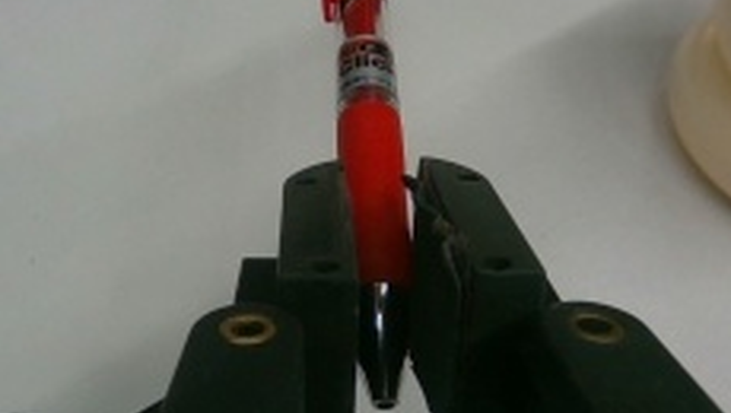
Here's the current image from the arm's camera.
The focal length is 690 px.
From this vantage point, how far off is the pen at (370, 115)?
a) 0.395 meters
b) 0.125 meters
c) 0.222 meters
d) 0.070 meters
b) 0.125 meters

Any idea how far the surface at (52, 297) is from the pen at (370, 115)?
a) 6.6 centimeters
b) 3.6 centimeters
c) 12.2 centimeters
c) 12.2 centimeters

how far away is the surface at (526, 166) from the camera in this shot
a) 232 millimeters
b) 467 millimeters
a) 232 millimeters

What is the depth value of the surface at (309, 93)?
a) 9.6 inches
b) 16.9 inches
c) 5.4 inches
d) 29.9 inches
a) 9.6 inches

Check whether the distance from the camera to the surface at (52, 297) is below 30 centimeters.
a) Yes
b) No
a) Yes

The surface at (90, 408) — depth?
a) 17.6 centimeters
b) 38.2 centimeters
a) 17.6 centimeters

